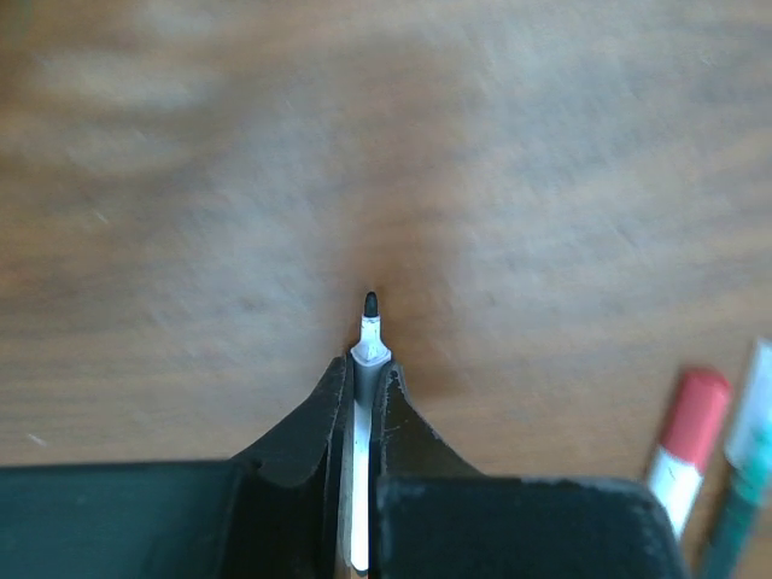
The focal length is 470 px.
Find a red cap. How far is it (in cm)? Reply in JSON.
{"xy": [703, 398], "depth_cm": 14.6}
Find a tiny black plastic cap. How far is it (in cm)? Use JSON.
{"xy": [370, 302], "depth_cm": 14.3}
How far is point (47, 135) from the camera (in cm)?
13.0
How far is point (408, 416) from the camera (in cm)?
9.7
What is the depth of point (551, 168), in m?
0.130
